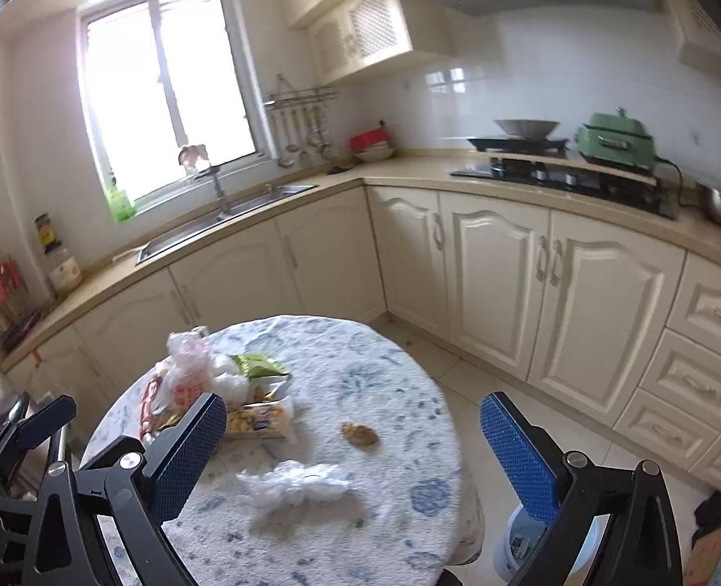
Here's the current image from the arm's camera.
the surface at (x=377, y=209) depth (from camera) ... 50.8in.
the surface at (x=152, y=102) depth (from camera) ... 43.9in.
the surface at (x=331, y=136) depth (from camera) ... 66.5in.
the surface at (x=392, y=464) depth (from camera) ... 10.8in.
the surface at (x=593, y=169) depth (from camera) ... 23.7in.
